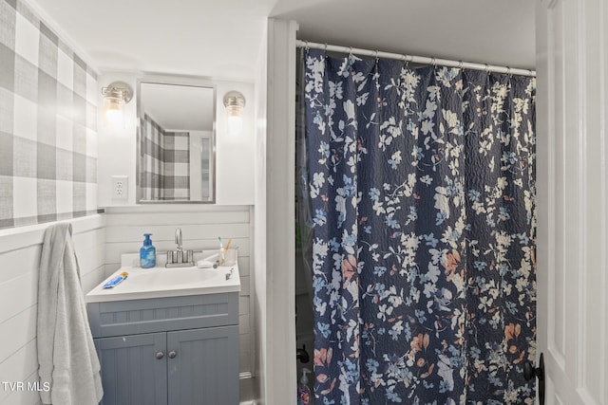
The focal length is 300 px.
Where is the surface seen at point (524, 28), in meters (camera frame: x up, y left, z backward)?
(0.88, -1.12, -1.53)

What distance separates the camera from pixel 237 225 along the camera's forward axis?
90.4 inches

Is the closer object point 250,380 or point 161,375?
point 161,375

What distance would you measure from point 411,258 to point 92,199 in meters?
2.00

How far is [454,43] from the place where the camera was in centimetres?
168

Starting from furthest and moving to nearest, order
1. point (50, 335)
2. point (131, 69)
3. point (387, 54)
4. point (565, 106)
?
point (131, 69)
point (387, 54)
point (50, 335)
point (565, 106)

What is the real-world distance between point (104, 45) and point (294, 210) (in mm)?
1420

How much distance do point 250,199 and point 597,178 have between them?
6.20 ft

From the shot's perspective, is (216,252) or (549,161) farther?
(216,252)

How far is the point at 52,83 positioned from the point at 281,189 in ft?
4.03

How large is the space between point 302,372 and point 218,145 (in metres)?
1.59

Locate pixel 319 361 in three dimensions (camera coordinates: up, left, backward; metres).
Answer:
(-0.78, -0.08, -1.47)

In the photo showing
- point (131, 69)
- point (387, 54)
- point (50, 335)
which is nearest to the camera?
point (50, 335)

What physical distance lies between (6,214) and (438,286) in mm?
1992

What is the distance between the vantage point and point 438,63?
1689mm

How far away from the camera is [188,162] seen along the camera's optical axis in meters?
2.19

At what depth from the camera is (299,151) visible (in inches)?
61.6

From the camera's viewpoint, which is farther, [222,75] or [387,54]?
[222,75]

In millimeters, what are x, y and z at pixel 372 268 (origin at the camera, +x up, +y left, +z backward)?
(-351, -363, -1589)

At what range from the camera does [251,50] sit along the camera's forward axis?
1768 millimetres

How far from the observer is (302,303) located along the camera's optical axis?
1640mm

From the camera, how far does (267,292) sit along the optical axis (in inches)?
55.4

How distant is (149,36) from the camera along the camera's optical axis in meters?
1.59
